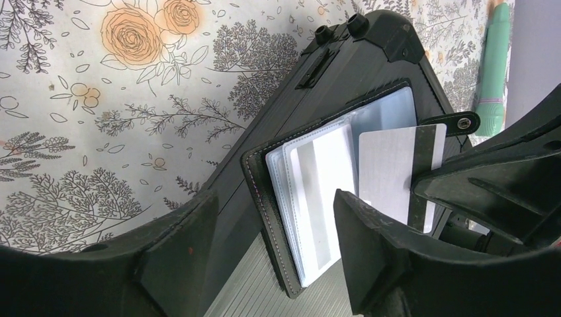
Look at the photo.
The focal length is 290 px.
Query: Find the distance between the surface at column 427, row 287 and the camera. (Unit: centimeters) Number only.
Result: 5.8
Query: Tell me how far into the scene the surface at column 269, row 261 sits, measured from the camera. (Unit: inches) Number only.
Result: 6.8
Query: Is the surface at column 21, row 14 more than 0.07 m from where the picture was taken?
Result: Yes
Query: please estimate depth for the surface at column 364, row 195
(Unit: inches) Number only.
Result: 7.6
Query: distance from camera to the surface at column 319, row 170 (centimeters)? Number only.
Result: 17.1
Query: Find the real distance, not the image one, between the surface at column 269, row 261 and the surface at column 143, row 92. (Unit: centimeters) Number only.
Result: 15.2
